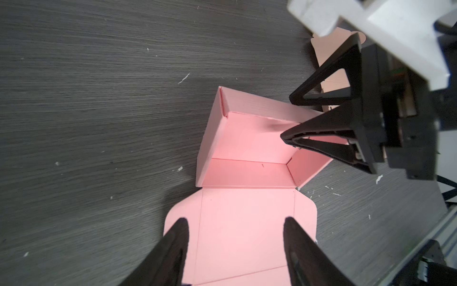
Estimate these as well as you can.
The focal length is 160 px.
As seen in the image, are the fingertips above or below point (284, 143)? below
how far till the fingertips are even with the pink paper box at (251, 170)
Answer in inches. 4.5 in
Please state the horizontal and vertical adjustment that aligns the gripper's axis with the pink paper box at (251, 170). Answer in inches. right by 1.0 in, down by 1.9 in
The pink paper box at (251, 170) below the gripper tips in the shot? no
